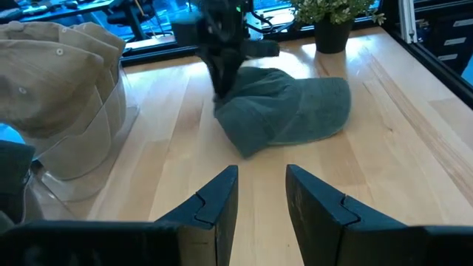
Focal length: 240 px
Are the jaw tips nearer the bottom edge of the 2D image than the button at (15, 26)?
Yes
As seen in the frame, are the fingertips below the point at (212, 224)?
No
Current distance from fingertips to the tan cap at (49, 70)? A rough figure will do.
0.33 metres
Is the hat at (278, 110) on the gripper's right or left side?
Right
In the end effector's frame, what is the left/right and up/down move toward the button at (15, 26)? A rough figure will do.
Left by 0.33 metres, up by 0.09 metres
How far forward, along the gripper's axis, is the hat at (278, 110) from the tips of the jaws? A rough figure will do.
0.25 metres
